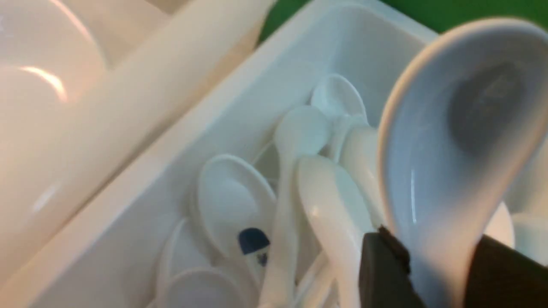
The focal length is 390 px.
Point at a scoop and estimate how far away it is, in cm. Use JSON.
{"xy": [334, 205], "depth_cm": 18.5}
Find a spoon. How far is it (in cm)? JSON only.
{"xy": [303, 129], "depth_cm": 23.0}
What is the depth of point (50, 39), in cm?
20.7
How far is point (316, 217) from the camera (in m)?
0.184
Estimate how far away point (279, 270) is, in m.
0.180
